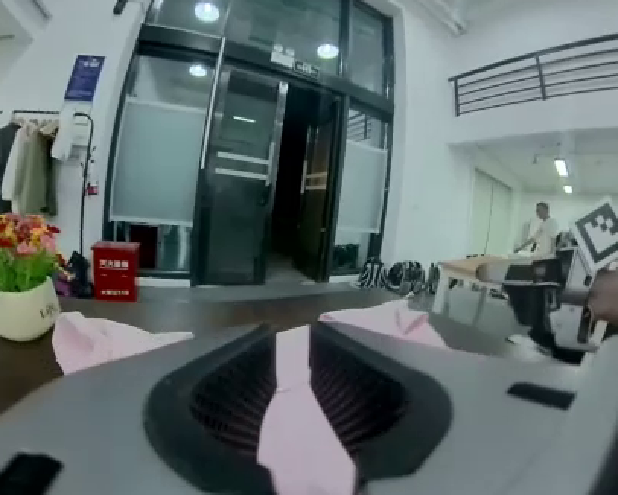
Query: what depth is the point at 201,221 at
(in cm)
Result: 219.7 cm.
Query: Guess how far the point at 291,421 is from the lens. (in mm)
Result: 240 mm, roughly.
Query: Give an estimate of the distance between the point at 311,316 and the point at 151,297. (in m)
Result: ~1.988 m
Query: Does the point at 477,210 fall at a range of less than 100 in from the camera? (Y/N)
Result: N
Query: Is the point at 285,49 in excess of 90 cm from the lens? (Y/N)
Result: Y
